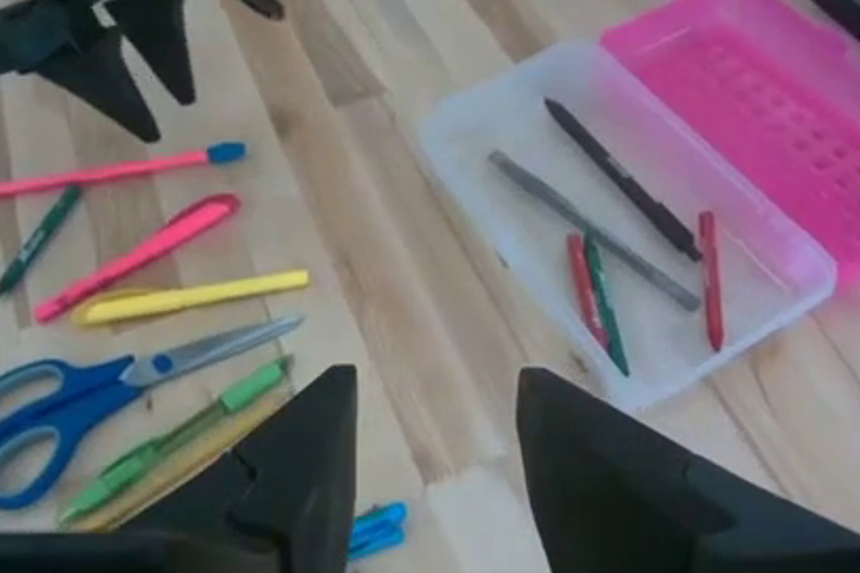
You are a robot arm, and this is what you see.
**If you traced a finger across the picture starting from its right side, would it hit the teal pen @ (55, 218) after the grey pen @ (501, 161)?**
yes

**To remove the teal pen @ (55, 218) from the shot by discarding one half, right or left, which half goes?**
left

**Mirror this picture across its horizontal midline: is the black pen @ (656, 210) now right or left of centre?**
right

